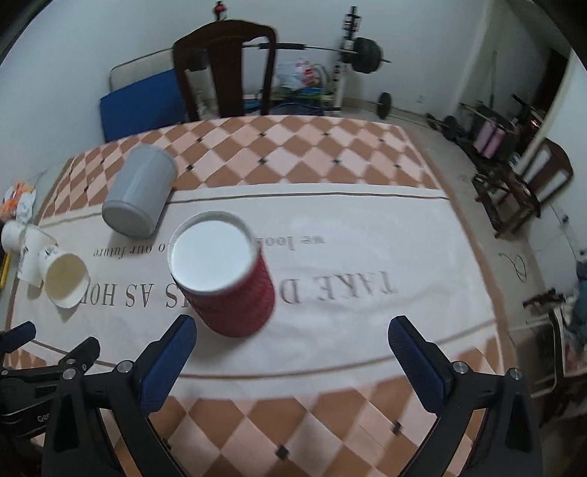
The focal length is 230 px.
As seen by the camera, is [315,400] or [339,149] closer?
[315,400]

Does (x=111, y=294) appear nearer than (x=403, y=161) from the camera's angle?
Yes

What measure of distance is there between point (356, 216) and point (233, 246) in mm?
186

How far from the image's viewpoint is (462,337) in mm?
189

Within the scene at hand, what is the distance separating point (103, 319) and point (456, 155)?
2.656 m

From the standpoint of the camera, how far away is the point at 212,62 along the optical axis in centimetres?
63.6

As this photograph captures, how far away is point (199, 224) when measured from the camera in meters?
0.120

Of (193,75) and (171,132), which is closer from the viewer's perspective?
(171,132)

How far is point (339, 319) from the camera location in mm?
198

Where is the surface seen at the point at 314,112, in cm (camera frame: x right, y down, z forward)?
(15.2, -90.3, 146.5)

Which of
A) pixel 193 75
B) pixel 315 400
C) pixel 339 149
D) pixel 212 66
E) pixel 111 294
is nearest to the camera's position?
pixel 315 400

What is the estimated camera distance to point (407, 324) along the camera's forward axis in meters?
0.095

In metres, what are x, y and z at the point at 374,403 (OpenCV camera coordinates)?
(0.072, 0.143, 0.155)

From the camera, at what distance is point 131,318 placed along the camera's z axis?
7.02 inches

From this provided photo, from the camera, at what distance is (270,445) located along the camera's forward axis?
131 millimetres

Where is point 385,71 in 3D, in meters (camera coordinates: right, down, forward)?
(0.874, -1.610, 1.650)

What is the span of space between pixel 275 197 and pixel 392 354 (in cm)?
21.4

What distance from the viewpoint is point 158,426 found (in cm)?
12.5

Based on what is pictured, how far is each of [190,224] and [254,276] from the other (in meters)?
0.046

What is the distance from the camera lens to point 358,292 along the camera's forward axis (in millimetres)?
215

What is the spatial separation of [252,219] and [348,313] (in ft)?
0.465

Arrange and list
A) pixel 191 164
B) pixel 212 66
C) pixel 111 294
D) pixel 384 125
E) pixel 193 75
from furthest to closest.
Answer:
pixel 193 75 > pixel 212 66 > pixel 384 125 > pixel 191 164 > pixel 111 294

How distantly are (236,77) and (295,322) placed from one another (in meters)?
0.894
